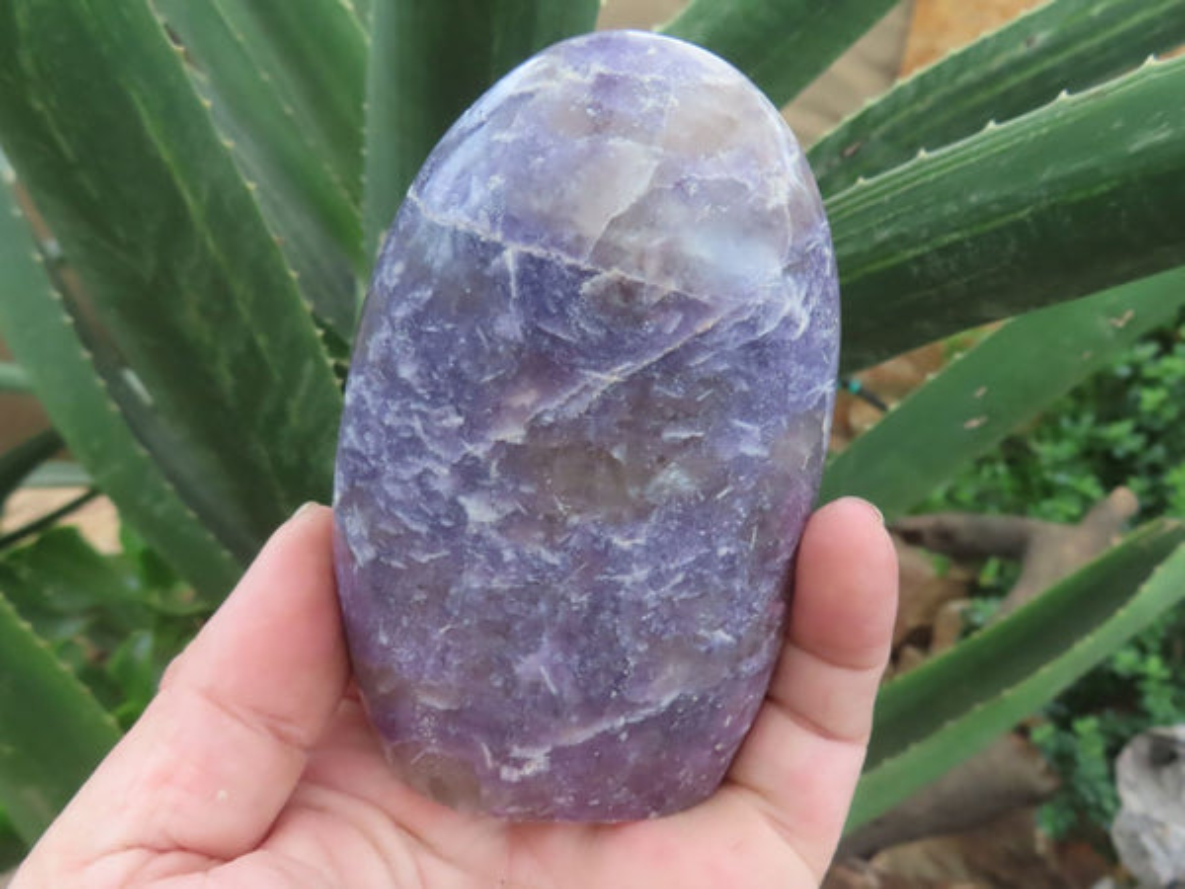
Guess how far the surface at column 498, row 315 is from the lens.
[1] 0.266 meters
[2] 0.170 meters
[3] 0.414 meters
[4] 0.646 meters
1

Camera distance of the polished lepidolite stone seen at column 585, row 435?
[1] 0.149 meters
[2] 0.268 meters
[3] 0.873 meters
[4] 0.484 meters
2

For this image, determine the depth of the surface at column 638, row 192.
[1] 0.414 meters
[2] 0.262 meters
2

